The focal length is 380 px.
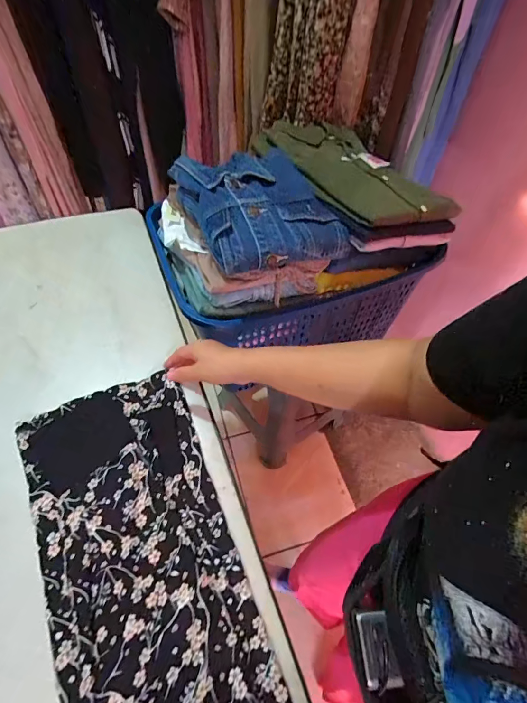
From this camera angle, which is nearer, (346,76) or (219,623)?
(219,623)

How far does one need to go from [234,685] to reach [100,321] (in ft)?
1.725

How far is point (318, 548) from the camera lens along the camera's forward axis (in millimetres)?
646

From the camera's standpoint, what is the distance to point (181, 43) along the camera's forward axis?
1008mm

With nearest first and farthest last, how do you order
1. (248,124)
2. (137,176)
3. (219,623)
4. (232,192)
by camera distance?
1. (219,623)
2. (232,192)
3. (248,124)
4. (137,176)

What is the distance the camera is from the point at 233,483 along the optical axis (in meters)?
0.493

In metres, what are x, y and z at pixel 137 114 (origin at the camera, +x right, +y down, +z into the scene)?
(-0.378, -0.705, 1.167)

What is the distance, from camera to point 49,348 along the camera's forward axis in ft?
1.968

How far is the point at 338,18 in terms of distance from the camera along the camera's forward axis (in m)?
0.716

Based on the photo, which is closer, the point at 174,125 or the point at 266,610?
the point at 266,610

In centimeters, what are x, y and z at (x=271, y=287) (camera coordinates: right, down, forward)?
(1.4, -11.0, 66.9)

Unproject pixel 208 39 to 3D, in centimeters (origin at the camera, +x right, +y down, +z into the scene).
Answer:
(-13.9, -77.7, 98.5)

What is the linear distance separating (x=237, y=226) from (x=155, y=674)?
55.5 cm

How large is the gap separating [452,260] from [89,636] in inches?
46.97

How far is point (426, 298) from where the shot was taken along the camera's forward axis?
1.217 m

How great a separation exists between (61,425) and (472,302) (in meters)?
1.171

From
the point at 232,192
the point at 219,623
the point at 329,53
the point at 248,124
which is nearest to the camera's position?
the point at 219,623

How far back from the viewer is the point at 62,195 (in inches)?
50.08

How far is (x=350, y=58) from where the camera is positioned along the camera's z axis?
30.33 inches

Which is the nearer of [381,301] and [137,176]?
[381,301]

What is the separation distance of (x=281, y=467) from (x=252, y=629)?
83.7 centimetres

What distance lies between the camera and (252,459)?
47.34 inches

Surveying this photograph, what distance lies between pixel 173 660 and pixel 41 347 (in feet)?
1.560
